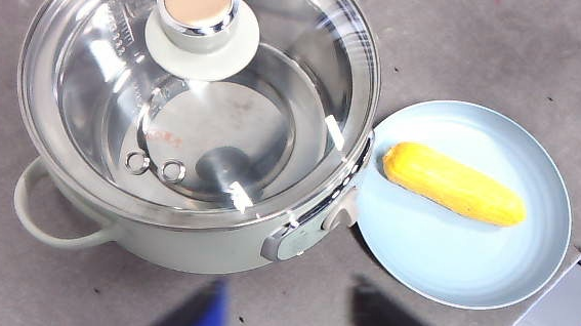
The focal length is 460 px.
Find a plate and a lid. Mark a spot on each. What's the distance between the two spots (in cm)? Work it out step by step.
Plate: at (461, 262), depth ≈ 42.3 cm
Lid: at (163, 145), depth ≈ 39.8 cm
Difference across the image ≈ 28.4 cm
Depth difference = 42.3 − 39.8 = 2.5 cm
Distance = √(difference across the image² + depth difference²) = √(28.4² + 2.5²) = 28.5 cm
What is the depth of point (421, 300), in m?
0.415
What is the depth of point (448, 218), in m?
0.436
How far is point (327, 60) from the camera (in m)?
0.386
